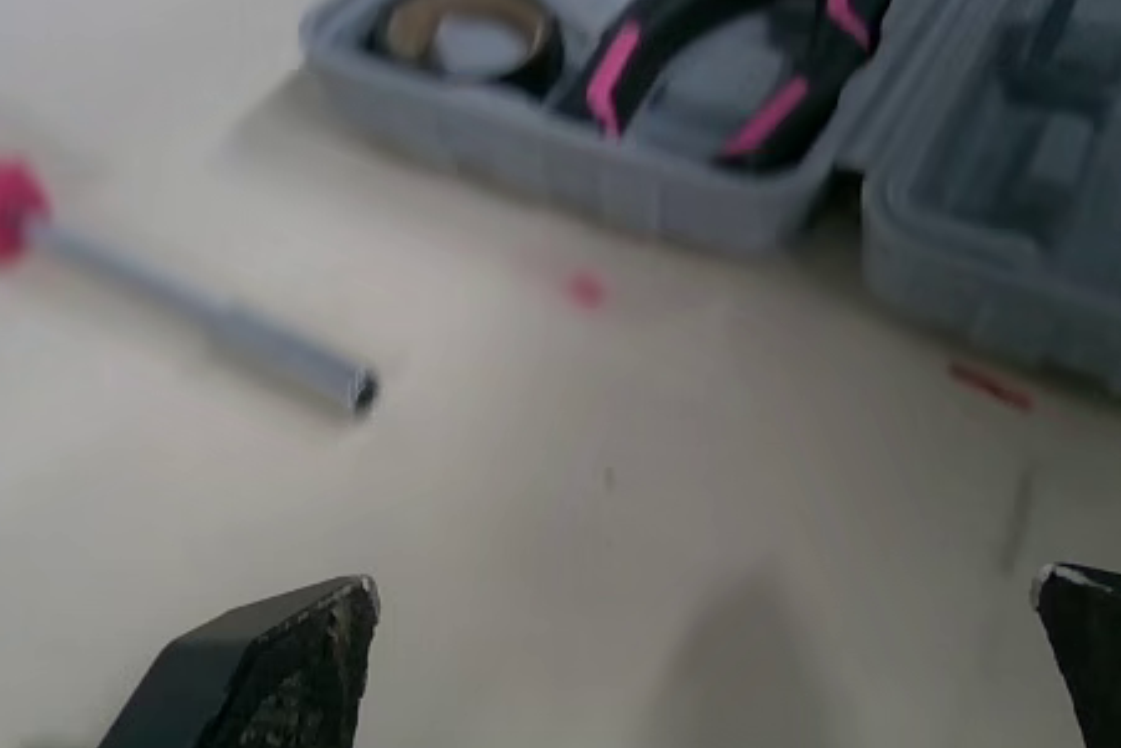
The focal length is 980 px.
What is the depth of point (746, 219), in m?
0.180
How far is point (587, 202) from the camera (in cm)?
19.0
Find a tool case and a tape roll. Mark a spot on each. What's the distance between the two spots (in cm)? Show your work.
Tool case: pixel (1117, 132), depth ≈ 20.5 cm
Tape roll: pixel (408, 23), depth ≈ 20.7 cm
Offset in the image plane ≈ 15.2 cm
Depth offset = 20.7 - 20.5 = 0.2 cm
Distance = √(offset in the image plane² + depth offset²) = √(15.2² + 0.2²) = 15.2 cm
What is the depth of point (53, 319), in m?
0.170
